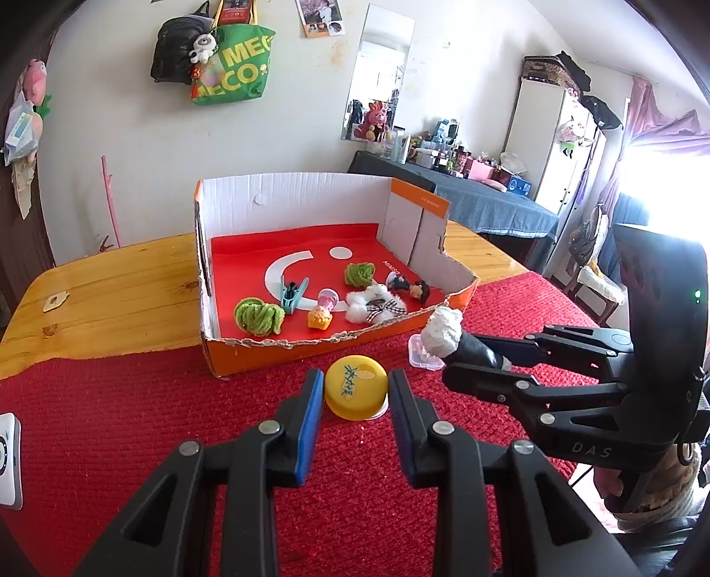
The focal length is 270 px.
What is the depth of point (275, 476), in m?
0.065
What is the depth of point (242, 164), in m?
1.115
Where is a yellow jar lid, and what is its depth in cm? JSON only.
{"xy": [357, 389], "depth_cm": 11.7}
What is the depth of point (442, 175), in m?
1.126
